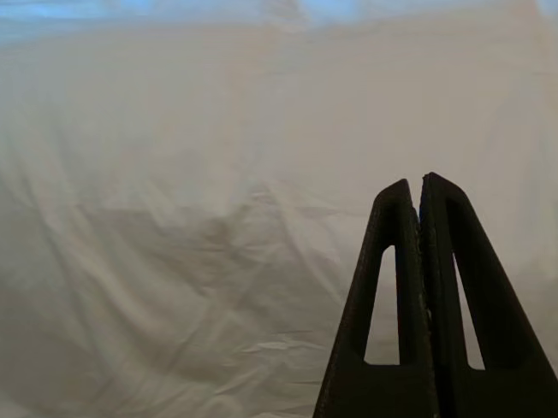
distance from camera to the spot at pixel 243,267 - 52.8 cm
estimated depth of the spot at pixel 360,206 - 49.3 cm
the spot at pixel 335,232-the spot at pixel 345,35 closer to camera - The spot at pixel 335,232
